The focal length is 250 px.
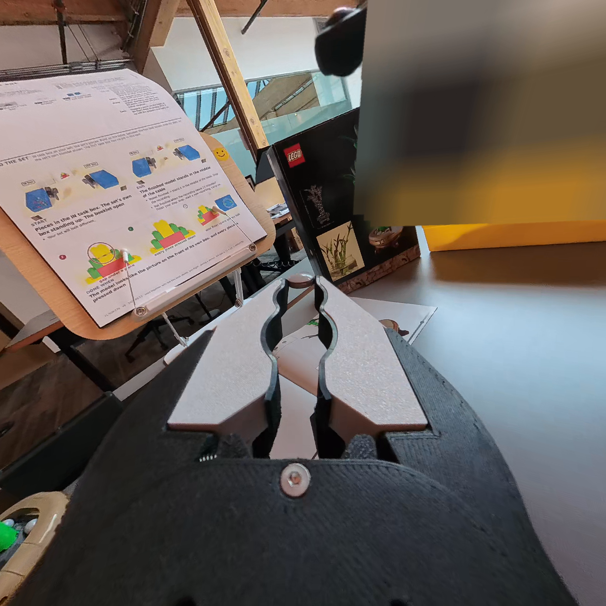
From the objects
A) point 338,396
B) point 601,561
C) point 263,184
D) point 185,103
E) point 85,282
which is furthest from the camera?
point 185,103

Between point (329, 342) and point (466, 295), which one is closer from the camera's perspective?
point (329, 342)

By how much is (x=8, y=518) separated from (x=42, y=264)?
0.872 ft

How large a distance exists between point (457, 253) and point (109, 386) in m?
2.023

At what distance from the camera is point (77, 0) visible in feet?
9.004

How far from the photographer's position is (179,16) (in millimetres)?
3400

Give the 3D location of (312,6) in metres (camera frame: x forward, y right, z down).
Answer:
(4.611, 0.169, -5.377)

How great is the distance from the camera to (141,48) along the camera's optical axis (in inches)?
130.17

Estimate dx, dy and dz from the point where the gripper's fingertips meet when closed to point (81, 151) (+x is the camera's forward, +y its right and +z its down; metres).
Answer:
(0.200, -0.307, -0.195)

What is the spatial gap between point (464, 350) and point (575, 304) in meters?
0.123

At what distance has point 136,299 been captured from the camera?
0.347 m

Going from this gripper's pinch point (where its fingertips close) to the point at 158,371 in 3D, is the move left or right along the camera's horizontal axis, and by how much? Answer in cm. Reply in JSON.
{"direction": "left", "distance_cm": 27.5}

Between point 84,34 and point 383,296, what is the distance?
207.09 inches

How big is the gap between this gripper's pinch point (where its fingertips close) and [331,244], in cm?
28.7

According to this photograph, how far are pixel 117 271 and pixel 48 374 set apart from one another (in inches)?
156.87

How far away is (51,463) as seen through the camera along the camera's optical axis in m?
0.311

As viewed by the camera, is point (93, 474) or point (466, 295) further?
point (466, 295)

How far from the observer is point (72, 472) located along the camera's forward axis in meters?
0.325

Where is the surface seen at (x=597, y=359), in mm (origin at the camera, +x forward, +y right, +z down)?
(211, 244, 47)

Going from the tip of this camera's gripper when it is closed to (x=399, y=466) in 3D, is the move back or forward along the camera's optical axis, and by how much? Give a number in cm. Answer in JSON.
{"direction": "back", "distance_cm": 10.0}

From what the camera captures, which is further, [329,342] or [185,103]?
[185,103]

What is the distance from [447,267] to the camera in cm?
41.5

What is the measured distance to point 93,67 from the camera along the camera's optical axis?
316.6cm

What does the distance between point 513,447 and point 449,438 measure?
0.182m

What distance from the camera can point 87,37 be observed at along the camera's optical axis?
127.26 inches

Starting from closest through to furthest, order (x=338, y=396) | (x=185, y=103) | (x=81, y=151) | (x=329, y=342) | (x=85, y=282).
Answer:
(x=338, y=396) < (x=329, y=342) < (x=85, y=282) < (x=81, y=151) < (x=185, y=103)

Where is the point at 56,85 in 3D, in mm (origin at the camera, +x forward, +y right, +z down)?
(396, -383, -340)
